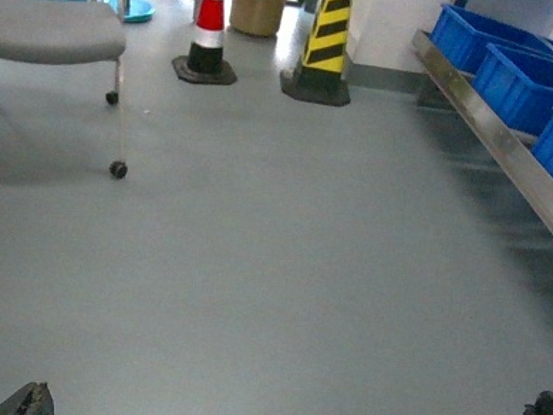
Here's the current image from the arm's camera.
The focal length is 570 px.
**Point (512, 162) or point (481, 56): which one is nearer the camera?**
point (512, 162)

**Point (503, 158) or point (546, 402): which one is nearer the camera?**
point (546, 402)

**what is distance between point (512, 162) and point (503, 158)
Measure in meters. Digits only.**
0.05

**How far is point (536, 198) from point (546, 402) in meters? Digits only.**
1.86

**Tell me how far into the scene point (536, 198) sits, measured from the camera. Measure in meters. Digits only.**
1.80

